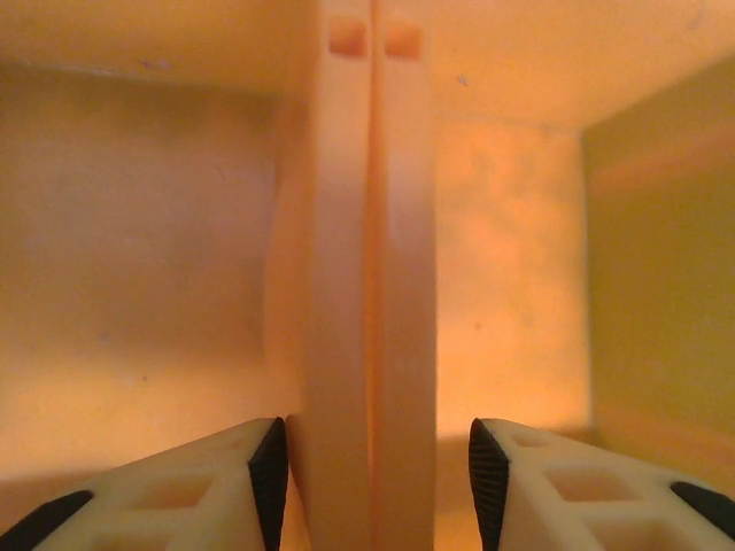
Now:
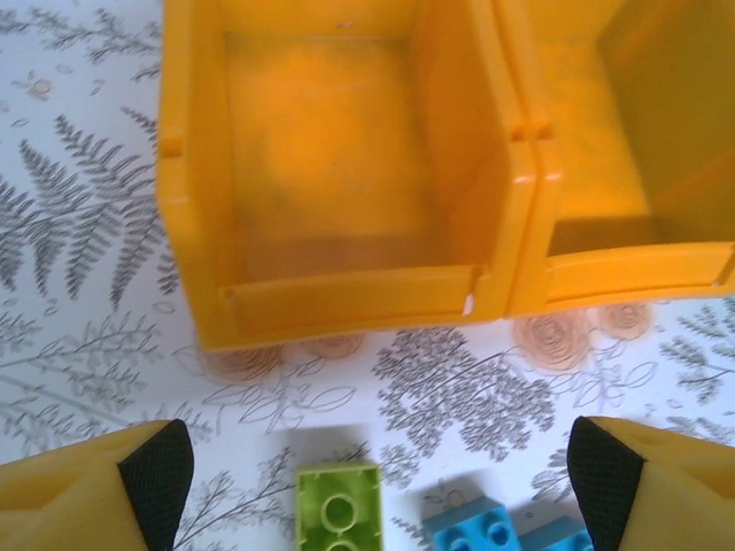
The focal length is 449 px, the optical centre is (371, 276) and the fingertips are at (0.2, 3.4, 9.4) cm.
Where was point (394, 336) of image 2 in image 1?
out of view
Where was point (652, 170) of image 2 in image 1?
[609, 368]
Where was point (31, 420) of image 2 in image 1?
out of view
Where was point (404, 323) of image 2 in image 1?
out of view
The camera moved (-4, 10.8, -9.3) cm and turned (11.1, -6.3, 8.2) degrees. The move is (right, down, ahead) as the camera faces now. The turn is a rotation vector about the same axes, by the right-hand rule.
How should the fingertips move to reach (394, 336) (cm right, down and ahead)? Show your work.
Match in image 1: out of view, so can't triangulate
Depth ≈ 20.7 cm
Right of the camera = (x - centre x) × depth / focal length = (394 - 371) × 20.7 / 449 = 1.1 cm
Down from the camera = (y - centre y) × depth / focal length = (336 - 276) × 20.7 / 449 = 2.8 cm
Offset = (right, down, depth) - fingertips = (1.1, 2.8, 20.7) - (0.2, 3.4, 9.4) = (0.9, -0.6, 11.3) cm
Between the fingers? no
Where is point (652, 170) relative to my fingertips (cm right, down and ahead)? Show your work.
Match in image 1: (609, 368)
Lens distortion: small
With the camera's turn undone = (609, 368) rotated by (-11.1, 6.3, -8.2) degrees = (712, 429)
Parallax in y = 429 - 170 = 259 px
Pixels from centre = 429 - 276 = 153 px
Depth = (focal length × move down - pixels from centre × move ahead) / parallax = (449 × 10.8 - 153 × (-9.3)) / 259 = (4849.2 - (-1422.9)) / 259 = 6272.1 / 259 = 24.2 cm
Right of the camera ≈ 15.4 cm
Down from the camera ≈ -5.8 cm
Offset = (right, down, depth) - fingertips = (15.4, -5.8, 24.2) - (0.2, 3.4, 9.4) = (15.2, -9.2, 14.8) cm
Between the fingers? no
